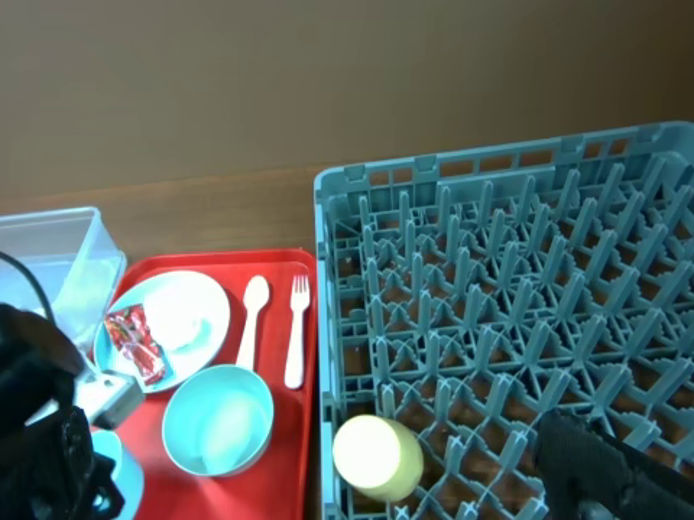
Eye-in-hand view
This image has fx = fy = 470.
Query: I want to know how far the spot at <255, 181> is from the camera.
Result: 80.6 centimetres.
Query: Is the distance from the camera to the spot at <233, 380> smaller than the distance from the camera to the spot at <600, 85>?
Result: Yes.
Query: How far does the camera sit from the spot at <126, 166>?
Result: 81.1 centimetres.
